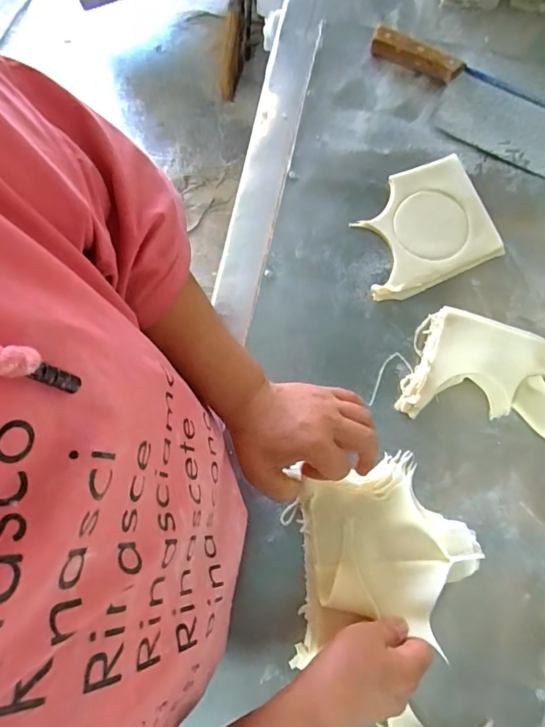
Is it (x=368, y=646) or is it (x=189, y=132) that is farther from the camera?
(x=189, y=132)

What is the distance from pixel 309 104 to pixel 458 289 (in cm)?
29.4

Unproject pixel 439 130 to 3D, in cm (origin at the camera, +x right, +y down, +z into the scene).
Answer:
(20.2, -28.0, 55.2)

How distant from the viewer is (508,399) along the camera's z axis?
46.2cm

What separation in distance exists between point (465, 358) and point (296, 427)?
20.1 centimetres

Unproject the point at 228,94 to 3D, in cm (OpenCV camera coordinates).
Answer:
(-13.8, -84.7, 145.9)

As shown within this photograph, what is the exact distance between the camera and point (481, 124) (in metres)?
0.546

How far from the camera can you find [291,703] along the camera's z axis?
0.318m

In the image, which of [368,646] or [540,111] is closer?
[368,646]

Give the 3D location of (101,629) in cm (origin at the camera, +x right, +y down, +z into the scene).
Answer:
(-7.1, 11.1, 19.4)

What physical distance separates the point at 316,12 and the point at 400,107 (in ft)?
0.586

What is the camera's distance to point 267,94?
0.599 m

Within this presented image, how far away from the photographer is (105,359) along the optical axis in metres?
0.206

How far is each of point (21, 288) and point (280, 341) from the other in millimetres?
342

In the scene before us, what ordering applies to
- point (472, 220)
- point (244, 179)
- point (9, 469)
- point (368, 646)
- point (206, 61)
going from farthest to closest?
point (206, 61) > point (244, 179) > point (472, 220) > point (368, 646) > point (9, 469)

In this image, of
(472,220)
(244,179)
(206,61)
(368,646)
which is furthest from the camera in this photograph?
(206,61)

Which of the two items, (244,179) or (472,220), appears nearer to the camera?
(472,220)

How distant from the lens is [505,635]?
0.431 metres

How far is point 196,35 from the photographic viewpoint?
1.468 metres

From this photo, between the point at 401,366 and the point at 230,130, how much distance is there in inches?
46.49

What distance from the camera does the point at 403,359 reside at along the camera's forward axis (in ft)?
1.618

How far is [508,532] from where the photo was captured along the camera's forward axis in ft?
1.487

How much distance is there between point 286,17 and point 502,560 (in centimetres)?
71.4
